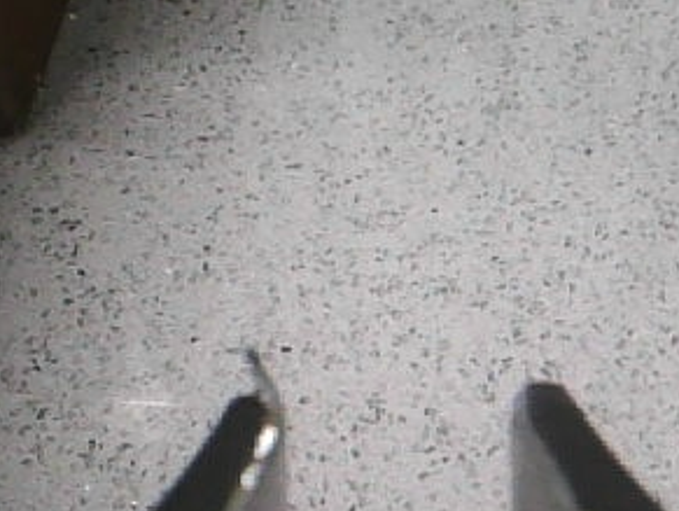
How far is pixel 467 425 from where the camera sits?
275 millimetres

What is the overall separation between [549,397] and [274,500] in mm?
29

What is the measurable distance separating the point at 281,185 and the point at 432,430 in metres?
0.08

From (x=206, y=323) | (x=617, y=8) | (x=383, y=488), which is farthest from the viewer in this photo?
(x=617, y=8)

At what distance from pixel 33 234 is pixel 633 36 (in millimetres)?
178

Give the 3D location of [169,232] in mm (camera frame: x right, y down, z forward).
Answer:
(-45, -6, 307)

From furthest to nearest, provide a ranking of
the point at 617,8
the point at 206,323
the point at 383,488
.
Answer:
1. the point at 617,8
2. the point at 206,323
3. the point at 383,488

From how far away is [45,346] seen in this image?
29.4cm

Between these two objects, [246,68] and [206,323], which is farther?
[246,68]

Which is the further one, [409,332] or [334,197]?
[334,197]

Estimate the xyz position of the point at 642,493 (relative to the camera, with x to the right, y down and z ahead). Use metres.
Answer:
(0.024, 0.019, 0.092)

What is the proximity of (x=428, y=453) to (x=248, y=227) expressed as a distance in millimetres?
78

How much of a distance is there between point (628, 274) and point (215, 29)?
0.464ft

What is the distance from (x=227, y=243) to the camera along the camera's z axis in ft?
1.00

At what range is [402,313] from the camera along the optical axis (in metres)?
0.29

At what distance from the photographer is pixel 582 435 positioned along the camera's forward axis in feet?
0.33

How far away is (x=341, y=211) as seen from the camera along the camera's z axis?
1.003ft

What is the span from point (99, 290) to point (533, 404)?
0.680 ft

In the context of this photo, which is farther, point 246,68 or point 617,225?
point 246,68

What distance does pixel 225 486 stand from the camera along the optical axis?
0.310ft

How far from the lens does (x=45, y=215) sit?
313mm

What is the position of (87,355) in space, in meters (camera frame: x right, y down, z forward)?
(-0.063, 0.025, 0.292)

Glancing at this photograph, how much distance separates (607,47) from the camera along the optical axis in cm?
32.4
